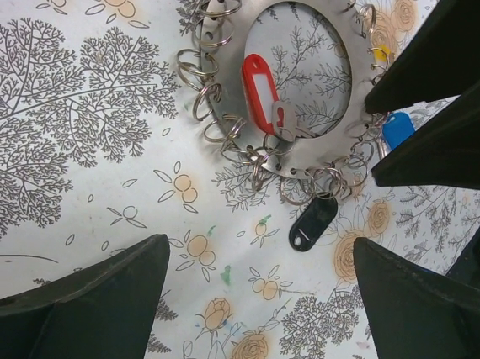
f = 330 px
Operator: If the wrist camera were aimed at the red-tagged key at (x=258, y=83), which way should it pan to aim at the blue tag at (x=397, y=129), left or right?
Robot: Right.
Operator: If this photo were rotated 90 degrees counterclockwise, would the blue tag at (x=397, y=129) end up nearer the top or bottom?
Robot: Top.
